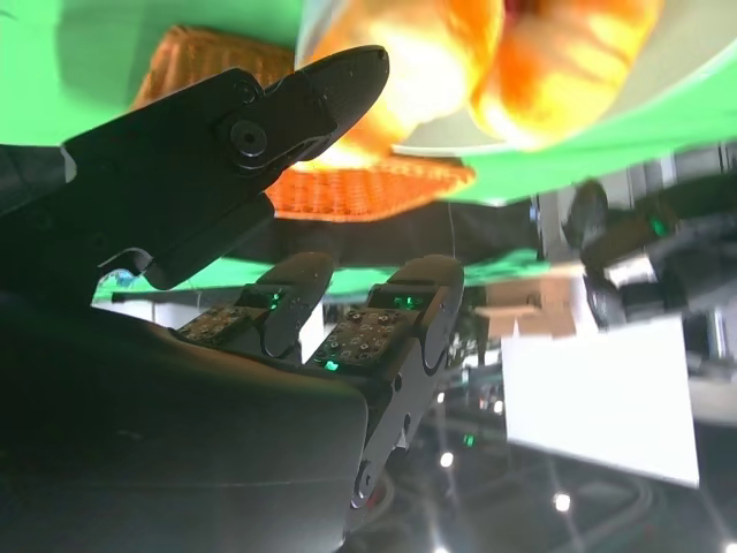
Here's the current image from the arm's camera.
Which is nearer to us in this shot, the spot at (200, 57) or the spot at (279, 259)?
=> the spot at (200, 57)
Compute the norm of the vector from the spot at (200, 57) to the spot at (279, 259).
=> 65.1 cm
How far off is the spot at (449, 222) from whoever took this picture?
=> 115.1 cm
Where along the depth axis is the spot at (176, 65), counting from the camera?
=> 28.0 cm
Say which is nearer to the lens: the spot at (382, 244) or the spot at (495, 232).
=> the spot at (382, 244)
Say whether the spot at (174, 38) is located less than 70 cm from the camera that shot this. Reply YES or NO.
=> YES
